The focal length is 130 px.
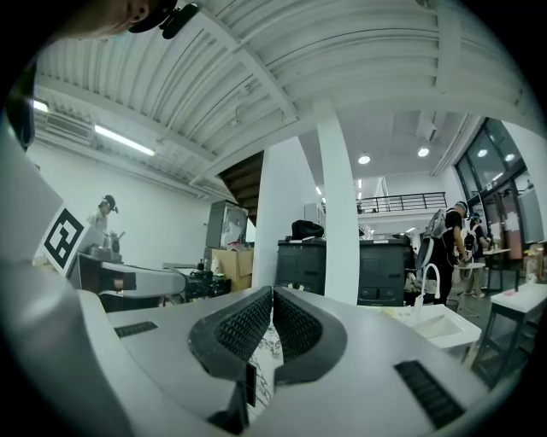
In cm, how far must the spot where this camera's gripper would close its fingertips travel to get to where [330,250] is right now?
79.4

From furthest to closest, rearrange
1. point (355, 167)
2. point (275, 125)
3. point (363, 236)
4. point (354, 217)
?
point (355, 167) > point (275, 125) > point (363, 236) > point (354, 217)

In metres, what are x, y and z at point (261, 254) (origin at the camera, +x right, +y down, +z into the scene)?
(-0.147, 0.373, 1.402)

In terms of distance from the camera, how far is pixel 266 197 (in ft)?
5.102

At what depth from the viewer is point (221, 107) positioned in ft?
4.131

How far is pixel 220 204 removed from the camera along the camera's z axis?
2.149 m

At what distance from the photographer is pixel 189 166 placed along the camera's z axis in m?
2.496

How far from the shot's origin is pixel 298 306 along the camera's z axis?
0.075 m

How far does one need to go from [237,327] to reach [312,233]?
1.357 metres

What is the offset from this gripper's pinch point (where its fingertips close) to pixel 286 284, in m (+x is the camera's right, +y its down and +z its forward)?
(0.132, 0.585, 1.111)

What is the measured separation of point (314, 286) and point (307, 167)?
289.7cm

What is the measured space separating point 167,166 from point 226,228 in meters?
2.235

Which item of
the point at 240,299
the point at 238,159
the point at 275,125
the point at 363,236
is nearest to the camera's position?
the point at 240,299

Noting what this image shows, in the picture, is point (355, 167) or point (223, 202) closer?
point (223, 202)

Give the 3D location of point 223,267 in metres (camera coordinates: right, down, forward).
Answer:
(-0.590, 0.539, 1.395)

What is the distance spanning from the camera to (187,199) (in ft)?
10.266

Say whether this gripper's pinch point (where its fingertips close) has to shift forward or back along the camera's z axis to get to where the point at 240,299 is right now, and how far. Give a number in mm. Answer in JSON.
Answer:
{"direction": "back", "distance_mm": 24}

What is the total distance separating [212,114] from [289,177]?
1526 millimetres

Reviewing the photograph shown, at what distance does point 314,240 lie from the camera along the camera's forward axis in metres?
1.153

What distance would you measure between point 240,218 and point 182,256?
2098mm

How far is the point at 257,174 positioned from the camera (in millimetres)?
2392

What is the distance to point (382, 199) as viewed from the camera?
16.250 feet

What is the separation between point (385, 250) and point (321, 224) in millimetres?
1785

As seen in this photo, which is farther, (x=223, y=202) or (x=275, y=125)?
(x=223, y=202)

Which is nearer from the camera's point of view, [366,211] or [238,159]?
[238,159]

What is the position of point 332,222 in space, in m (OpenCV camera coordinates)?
(0.389, 0.007, 0.828)

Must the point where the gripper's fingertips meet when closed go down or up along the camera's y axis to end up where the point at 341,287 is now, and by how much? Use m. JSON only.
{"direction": "down", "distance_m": 0.357}
